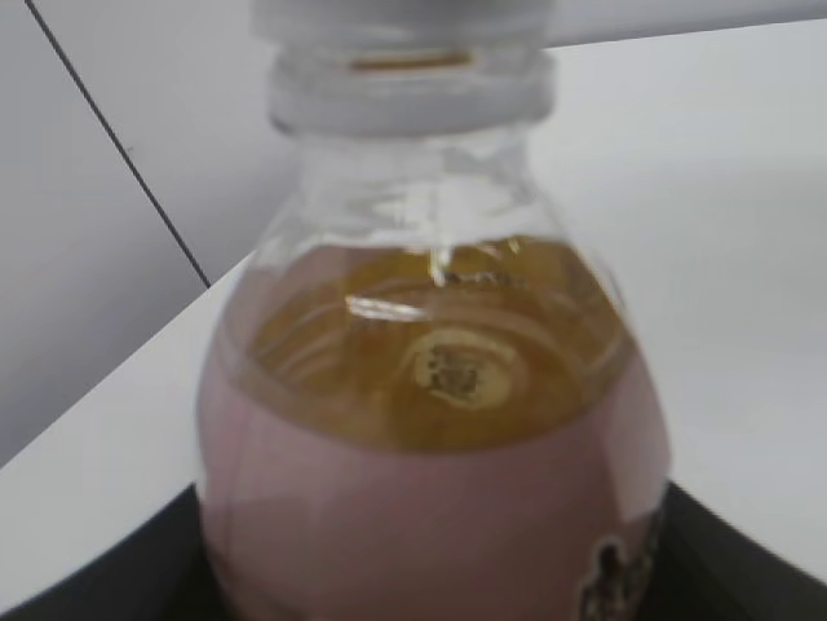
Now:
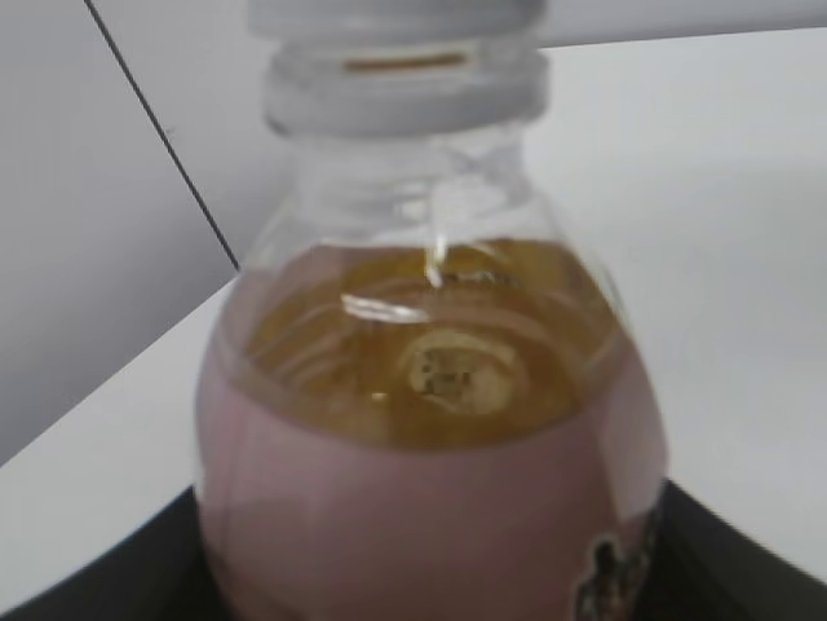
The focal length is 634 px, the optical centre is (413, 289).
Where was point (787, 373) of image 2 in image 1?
[744, 377]
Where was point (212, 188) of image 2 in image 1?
[178, 204]
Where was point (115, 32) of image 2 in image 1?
[71, 52]
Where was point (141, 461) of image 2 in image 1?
[107, 489]
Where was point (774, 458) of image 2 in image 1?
[732, 464]
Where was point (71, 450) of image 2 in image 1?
[37, 481]
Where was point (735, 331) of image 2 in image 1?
[694, 337]
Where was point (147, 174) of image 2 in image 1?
[110, 193]
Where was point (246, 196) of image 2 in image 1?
[213, 211]
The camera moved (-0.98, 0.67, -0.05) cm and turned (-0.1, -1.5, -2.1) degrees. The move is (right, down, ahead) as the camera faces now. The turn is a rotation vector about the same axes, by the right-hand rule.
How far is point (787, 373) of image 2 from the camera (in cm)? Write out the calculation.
Match in image 1: (744, 377)
Lens distortion: small
Without the rotation = (744, 377) rotated by (0.1, 1.5, 2.1) degrees = (762, 390)
Parallax in x = 762 - 787 = -25 px
Pixels from centre = 762 - 413 = 349 px
Depth = (focal length * move right - pixels from centre * move ahead) / parallax = (634 * (-0.98) - 349 * (-0.05)) / (-25) = (-621.32 - (-17.45)) / (-25) = -603.87 / (-25) = 24.2 cm
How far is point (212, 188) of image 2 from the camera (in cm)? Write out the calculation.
Match in image 1: (178, 204)
Lens distortion: small
Without the rotation = (178, 204) rotated by (0.1, 1.5, 2.1) degrees = (200, 195)
Parallax in x = 200 - 212 = -12 px
Pixels from centre = 200 - 413 = -213 px
Depth = (focal length * move right - pixels from centre * move ahead) / parallax = (634 * (-0.98) - (-213) * (-0.05)) / (-12) = (-621.32 - 10.65) / (-12) = -631.97 / (-12) = 52.7 cm
